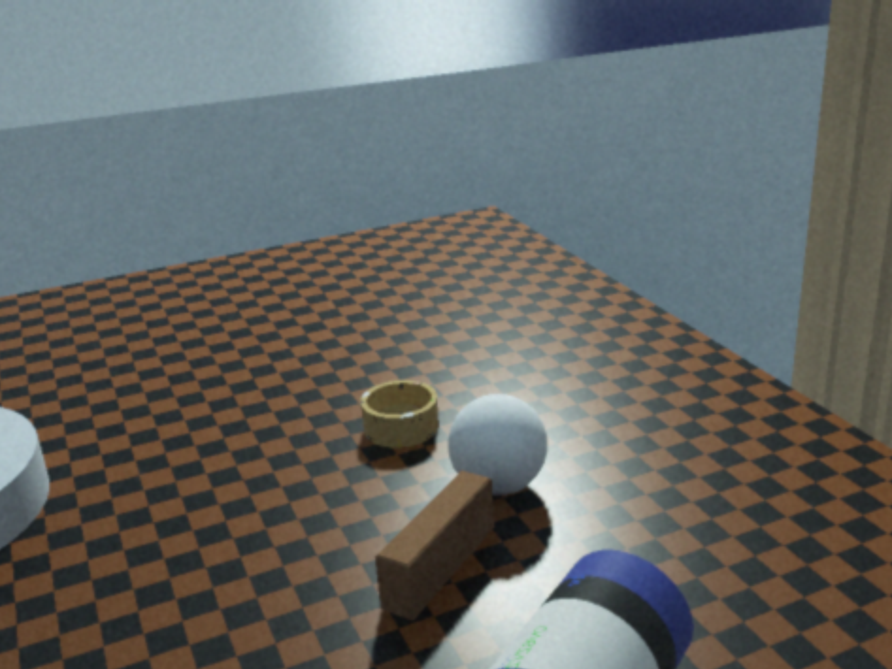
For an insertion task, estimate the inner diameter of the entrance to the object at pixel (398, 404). 31 mm.
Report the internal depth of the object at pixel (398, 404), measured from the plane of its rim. 12 mm.
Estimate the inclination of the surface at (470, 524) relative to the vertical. 0°.
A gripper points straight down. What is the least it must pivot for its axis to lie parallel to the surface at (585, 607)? 87°.
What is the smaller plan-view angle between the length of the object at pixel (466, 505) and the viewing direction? 32°.
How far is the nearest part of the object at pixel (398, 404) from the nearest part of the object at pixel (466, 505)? 66 mm.
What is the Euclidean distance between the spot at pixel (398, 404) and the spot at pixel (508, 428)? 104 mm.
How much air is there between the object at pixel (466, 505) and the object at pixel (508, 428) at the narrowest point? 7 mm.
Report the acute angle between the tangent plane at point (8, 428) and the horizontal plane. 0°.
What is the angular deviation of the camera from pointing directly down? 65°.
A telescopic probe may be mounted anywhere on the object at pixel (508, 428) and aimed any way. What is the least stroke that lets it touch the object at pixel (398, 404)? 32 mm.
